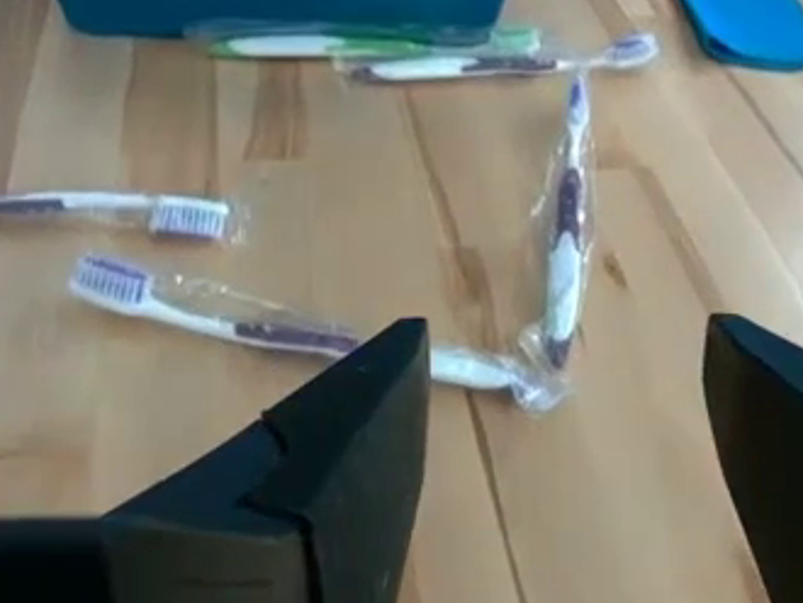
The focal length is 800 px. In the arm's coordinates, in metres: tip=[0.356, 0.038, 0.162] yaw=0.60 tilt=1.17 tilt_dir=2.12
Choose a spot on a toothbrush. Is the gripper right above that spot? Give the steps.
Toothbrush: at (186, 217)
Spot straight below the gripper: below the image
Gap right in the image ~ -0.128 m
Gap up in the image ~ 0.177 m
Image right, in the arm's axes = (cos(yaw), sin(yaw)) = (cos(0.60), sin(0.60)) = (0.825, 0.565)
Image up, in the arm's axes = (-sin(yaw), cos(yaw)) = (-0.565, 0.825)
Move = gap right * image right + gap up * image up = -0.128 * (0.825, 0.565) + 0.177 * (-0.565, 0.825) = (-0.206, 0.074) m
Goal = tip + move = (0.356, 0.038) + (-0.206, 0.074) = (0.150, 0.112) m
Distance to move = sqrt((-0.206)**2 + 0.074**2) = 0.219 m
Lined up (within 0.02 m)? 0.219 >= 0.02, so no
